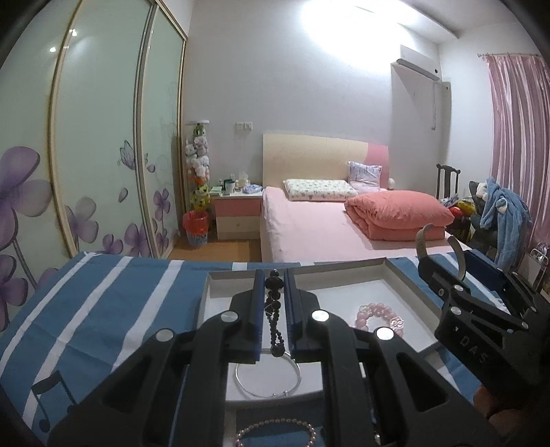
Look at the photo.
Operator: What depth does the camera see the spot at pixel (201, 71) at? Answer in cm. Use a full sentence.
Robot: In this image, the depth of the spot at pixel (201, 71) is roughly 171.7 cm.
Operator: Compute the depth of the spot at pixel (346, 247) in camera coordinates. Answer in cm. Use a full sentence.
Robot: The spot at pixel (346, 247) has a depth from the camera of 110.9 cm.
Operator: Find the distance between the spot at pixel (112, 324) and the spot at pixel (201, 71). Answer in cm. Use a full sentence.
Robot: In the real scene, the spot at pixel (112, 324) and the spot at pixel (201, 71) are separated by 239.4 cm, point to point.
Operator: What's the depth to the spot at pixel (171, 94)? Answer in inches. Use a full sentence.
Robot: Relative to the camera, the spot at pixel (171, 94) sits at a depth of 61.7 in.
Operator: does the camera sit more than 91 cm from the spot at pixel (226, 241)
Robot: Yes.
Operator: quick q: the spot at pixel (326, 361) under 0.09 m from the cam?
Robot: Yes.
